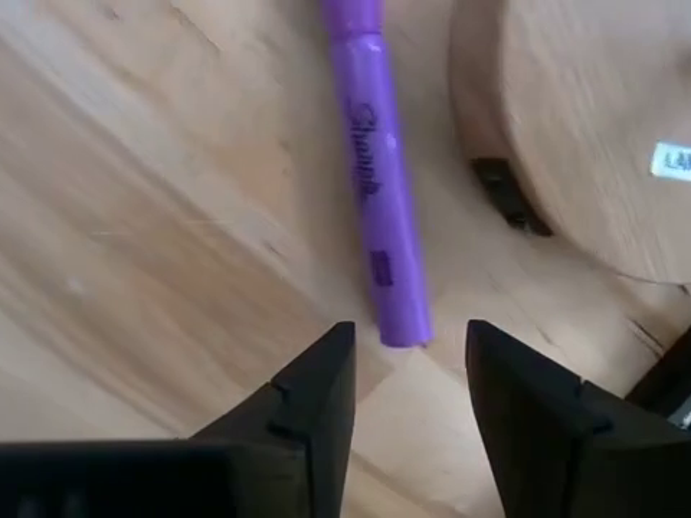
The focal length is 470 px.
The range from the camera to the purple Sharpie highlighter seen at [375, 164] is 5.4 inches.
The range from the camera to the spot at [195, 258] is 5.8 inches.
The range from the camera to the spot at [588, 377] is 7.2 inches.
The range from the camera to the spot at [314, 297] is 6.2 inches.
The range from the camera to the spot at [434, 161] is 6.0 inches.
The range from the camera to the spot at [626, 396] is 7.4 inches.
